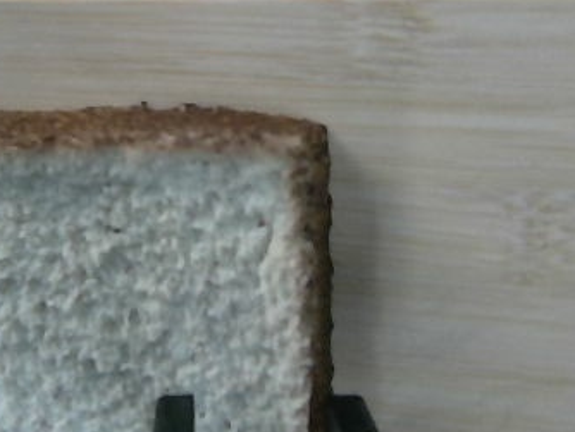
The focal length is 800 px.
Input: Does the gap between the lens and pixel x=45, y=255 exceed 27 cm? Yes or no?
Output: No.
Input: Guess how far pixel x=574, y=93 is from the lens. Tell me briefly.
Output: Pixel x=574, y=93 sits about 14.5 cm away.
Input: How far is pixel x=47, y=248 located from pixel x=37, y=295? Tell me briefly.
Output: Estimated: 1.0 cm.
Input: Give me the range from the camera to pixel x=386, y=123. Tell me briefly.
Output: 15.1 cm.
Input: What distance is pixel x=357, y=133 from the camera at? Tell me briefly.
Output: Roughly 15.2 cm from the viewpoint.
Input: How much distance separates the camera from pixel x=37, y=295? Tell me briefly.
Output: The depth is 14.8 cm.
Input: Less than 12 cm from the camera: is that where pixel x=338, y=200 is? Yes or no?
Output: No.
